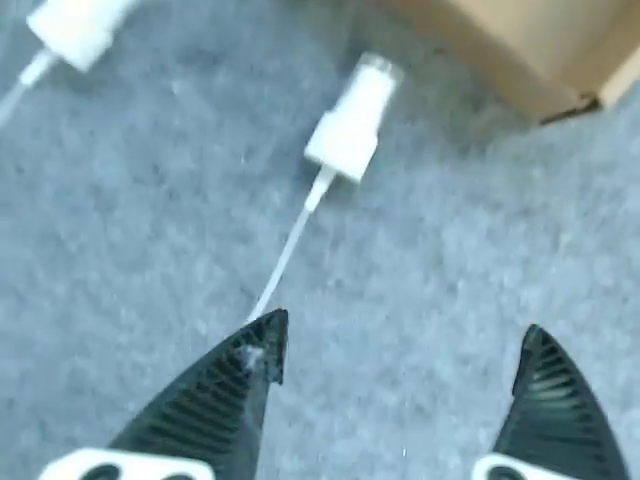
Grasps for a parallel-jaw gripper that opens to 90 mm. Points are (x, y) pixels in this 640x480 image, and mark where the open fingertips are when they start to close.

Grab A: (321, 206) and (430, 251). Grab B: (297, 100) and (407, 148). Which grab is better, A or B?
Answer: B

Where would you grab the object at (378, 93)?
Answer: [[302, 92], [410, 147]]

